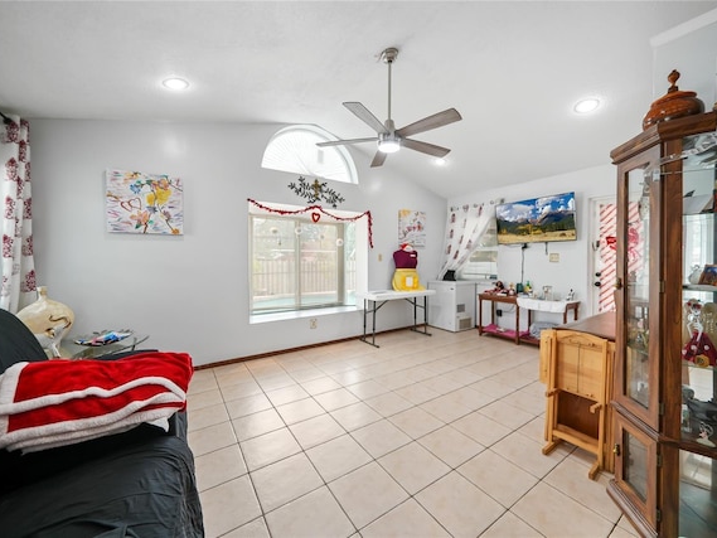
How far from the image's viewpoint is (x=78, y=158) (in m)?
2.91

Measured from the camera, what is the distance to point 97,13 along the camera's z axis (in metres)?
1.66

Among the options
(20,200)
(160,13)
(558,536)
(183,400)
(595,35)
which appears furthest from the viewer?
(20,200)

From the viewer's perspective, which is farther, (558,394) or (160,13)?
(558,394)

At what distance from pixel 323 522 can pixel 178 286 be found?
280cm

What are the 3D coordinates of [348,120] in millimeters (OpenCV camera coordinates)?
(-113, -1784, 3605)

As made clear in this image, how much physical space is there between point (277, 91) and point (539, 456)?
143 inches

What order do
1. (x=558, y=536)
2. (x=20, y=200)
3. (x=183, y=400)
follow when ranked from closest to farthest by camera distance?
(x=183, y=400)
(x=558, y=536)
(x=20, y=200)

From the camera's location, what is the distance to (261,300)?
436 centimetres

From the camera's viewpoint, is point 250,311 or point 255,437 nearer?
point 255,437

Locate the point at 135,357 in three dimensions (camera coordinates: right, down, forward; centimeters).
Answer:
(-98, 39, 134)

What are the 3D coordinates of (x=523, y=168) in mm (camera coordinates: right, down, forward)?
(2310, -1406, 4130)

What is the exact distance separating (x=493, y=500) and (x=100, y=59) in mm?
3600

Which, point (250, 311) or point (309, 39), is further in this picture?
point (250, 311)

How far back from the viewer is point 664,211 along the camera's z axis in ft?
4.18

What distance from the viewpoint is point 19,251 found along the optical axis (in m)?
2.54

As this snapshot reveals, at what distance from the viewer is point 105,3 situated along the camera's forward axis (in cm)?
161

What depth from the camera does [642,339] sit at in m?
1.48

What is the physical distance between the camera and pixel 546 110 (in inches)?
115

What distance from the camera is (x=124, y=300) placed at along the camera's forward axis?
3.11 meters

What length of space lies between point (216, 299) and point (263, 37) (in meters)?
2.64

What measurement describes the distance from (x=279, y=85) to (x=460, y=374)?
3410mm

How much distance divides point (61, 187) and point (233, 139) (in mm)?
1671
